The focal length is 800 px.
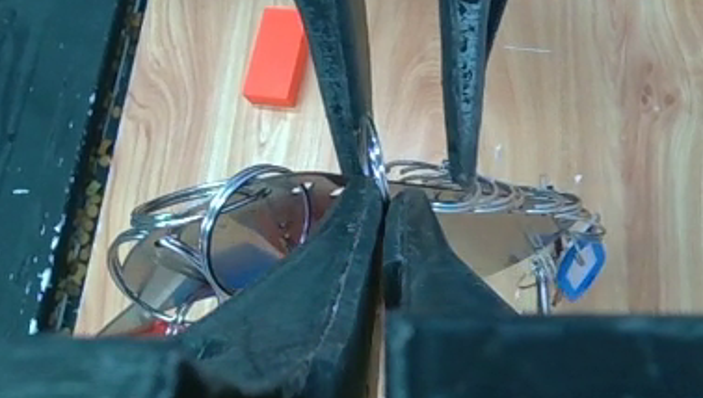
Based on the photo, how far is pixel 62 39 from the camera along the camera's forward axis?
0.453 meters

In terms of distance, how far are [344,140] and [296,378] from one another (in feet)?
0.305

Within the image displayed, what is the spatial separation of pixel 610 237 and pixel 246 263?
9.20 inches

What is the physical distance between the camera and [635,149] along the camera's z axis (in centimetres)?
36.3

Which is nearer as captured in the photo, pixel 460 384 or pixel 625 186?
pixel 460 384

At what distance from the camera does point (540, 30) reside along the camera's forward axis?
0.390 m

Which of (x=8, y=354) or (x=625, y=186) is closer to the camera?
(x=8, y=354)

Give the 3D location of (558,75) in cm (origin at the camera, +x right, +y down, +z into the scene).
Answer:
(10.2, -6.1, 38.2)

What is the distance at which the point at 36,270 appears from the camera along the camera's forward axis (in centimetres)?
41.8

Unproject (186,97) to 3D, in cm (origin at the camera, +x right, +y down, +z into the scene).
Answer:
(-8.6, -5.4, 42.6)

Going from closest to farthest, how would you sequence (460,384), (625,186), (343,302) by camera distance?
1. (460,384)
2. (343,302)
3. (625,186)

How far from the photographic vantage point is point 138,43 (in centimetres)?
44.7

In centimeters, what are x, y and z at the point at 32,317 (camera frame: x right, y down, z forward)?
(-15.4, 5.6, 41.1)

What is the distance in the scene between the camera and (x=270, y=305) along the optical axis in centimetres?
9.3

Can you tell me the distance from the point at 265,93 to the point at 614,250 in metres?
0.185

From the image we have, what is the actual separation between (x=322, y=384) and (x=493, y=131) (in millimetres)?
326

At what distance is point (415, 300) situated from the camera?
0.092 meters

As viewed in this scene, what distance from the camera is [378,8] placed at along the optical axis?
415 millimetres

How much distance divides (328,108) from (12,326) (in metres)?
0.315

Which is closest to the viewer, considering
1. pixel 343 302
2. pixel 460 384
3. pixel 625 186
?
pixel 460 384

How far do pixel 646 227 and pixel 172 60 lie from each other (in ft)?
0.849

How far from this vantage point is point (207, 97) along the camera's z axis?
42.3 centimetres

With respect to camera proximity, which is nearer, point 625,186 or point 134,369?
point 134,369
